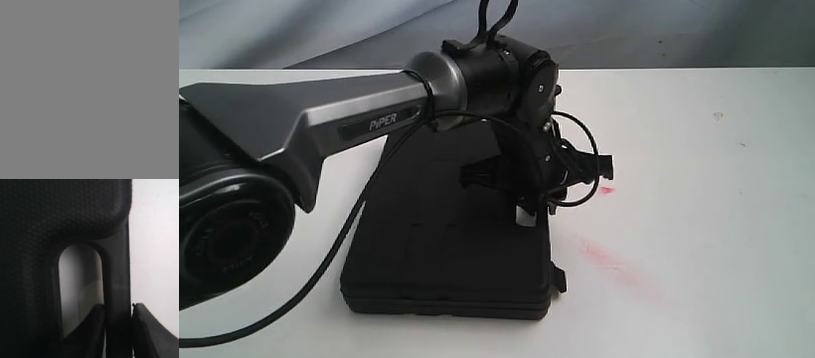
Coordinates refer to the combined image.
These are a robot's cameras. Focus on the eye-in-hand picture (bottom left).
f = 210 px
need to line up on the cut-out handle at (116, 273), how much each way
=> Left by 0.2 centimeters, up by 3.7 centimeters
